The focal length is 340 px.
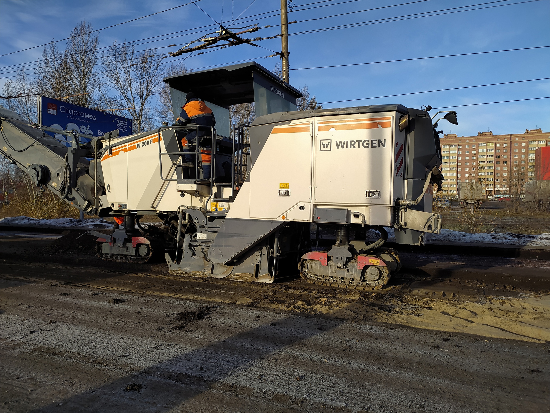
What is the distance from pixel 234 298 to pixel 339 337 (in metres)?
1.94

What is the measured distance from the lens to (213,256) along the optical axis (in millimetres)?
5867

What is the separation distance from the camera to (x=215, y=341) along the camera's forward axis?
368 centimetres

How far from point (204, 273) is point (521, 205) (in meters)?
27.4

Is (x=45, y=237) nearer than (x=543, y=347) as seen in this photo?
No

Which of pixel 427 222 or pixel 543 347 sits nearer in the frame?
pixel 543 347

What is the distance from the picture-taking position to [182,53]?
11.5m

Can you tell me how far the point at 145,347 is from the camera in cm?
353

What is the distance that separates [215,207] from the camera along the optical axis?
6.16 metres

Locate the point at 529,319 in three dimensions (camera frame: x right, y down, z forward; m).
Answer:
(3.14, 1.40, 4.23)

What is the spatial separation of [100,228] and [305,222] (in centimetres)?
1068

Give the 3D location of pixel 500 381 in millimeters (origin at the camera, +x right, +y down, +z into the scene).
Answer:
(1888, 1462, 2869)

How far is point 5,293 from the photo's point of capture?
18.0 feet

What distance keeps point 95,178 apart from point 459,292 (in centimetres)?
791

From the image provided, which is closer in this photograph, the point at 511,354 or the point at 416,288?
the point at 511,354

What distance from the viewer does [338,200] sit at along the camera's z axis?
16.5ft

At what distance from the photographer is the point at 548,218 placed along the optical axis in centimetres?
2022

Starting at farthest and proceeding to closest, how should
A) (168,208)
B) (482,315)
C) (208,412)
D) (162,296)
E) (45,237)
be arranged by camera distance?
(45,237), (168,208), (162,296), (482,315), (208,412)

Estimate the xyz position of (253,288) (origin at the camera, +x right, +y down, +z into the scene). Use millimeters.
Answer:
(-355, 1366, 5703)

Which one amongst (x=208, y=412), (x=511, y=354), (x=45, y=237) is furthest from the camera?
(x=45, y=237)

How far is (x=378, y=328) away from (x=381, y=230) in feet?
7.19

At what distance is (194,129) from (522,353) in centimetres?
539

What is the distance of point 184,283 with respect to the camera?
242 inches
